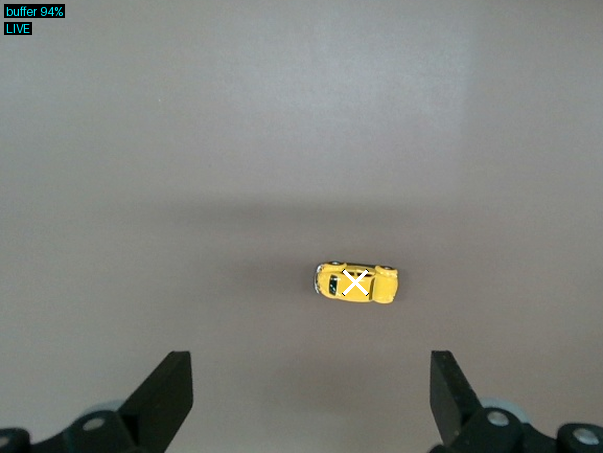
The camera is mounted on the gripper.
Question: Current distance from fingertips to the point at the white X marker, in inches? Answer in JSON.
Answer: {"answer_in": 14}

